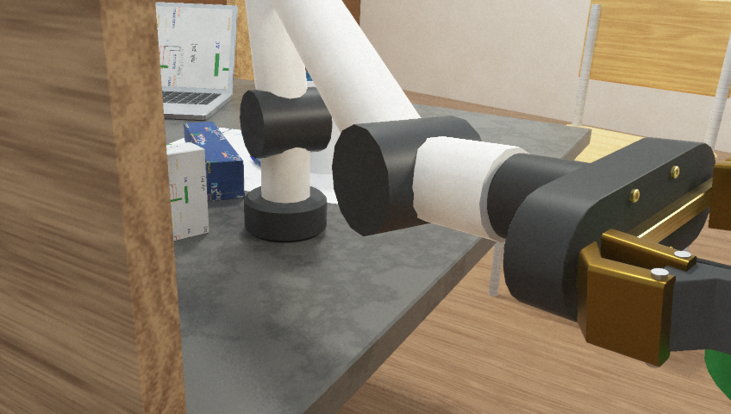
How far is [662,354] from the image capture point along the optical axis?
0.582ft

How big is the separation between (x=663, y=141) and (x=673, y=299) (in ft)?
0.38

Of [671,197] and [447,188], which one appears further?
[447,188]

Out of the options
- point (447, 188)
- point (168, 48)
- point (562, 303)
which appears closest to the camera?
point (562, 303)

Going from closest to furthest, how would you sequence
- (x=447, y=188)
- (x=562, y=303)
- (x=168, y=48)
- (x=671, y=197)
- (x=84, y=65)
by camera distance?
(x=84, y=65) → (x=562, y=303) → (x=671, y=197) → (x=447, y=188) → (x=168, y=48)

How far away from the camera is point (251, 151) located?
1.811 ft

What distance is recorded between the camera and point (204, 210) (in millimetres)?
564

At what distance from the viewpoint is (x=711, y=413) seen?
1.31 metres

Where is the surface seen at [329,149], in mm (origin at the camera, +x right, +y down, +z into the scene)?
(-45, -72, 750)

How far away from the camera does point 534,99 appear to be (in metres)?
4.36

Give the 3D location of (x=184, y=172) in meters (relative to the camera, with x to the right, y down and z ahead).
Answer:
(-0.163, -0.031, 0.539)

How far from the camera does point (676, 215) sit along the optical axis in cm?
24.0

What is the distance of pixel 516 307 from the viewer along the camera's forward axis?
1713mm

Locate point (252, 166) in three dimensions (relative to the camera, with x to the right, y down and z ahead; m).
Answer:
(-0.148, -0.052, 0.781)

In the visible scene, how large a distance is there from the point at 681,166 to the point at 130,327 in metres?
0.22

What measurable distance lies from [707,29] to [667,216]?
161.5cm

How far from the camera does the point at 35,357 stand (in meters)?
0.24

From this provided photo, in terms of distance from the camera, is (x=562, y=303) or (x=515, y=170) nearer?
(x=562, y=303)

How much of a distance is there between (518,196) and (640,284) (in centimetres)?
9.5

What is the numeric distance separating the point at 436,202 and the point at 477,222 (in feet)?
0.09

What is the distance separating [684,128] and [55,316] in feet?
13.40

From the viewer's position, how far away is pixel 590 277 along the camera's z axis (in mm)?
183

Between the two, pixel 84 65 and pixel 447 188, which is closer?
pixel 84 65
